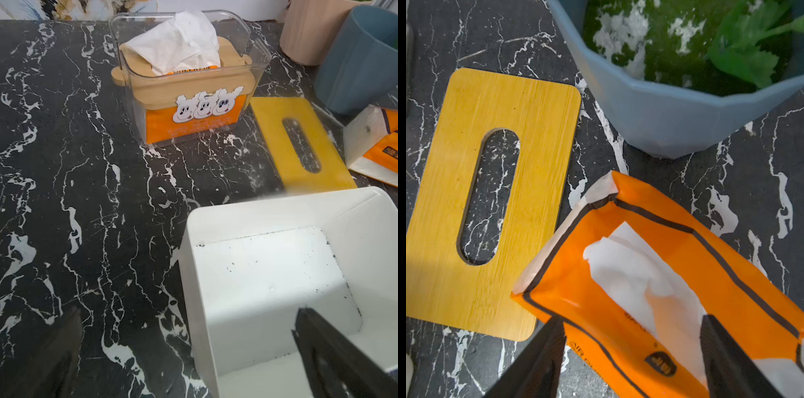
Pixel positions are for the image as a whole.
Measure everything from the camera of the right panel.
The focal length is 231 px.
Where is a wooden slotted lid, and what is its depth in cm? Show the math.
Position in the image: (437, 235)
Endpoints: (419, 187), (557, 216)
Span in pixels = √((557 - 419)² + (216 - 187)²) = 141 px
True span ≈ 12.7 cm
Depth = focal length × true span / span in pixels = 231 × 12.7 / 141 = 20.8 cm
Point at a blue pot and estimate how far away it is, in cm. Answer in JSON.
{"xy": [669, 113], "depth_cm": 9.4}
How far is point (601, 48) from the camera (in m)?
0.139
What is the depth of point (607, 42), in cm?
13.9
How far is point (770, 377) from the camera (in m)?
0.104
